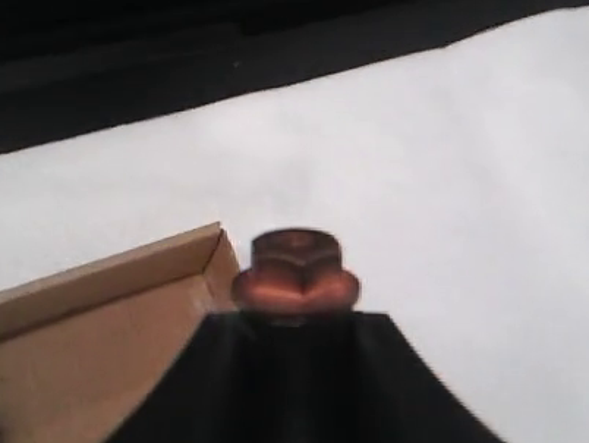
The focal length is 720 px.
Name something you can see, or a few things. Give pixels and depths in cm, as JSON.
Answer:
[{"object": "black sleeve", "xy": [290, 417], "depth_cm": 10.8}]

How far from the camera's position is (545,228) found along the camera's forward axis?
402mm

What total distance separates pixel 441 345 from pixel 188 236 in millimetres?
148

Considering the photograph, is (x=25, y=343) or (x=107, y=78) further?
(x=107, y=78)

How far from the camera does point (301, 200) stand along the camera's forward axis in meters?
0.365

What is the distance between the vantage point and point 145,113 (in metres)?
0.355

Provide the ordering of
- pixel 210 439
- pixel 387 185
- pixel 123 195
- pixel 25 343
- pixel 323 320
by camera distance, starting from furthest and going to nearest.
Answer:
pixel 387 185
pixel 123 195
pixel 25 343
pixel 323 320
pixel 210 439

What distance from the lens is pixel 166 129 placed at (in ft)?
1.170

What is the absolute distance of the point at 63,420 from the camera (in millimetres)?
298

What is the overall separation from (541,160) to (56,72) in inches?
10.59

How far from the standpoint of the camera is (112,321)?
1.038ft

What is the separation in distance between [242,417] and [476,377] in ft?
0.879

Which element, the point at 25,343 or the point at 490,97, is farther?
the point at 490,97

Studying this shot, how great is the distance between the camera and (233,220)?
35.1 cm

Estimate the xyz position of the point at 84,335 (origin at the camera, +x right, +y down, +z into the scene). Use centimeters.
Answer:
(-8.9, 4.8, 31.1)

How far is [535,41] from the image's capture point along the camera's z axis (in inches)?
17.64

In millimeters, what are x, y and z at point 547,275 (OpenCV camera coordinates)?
(135, 28, 392)

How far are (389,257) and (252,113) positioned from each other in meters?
0.102
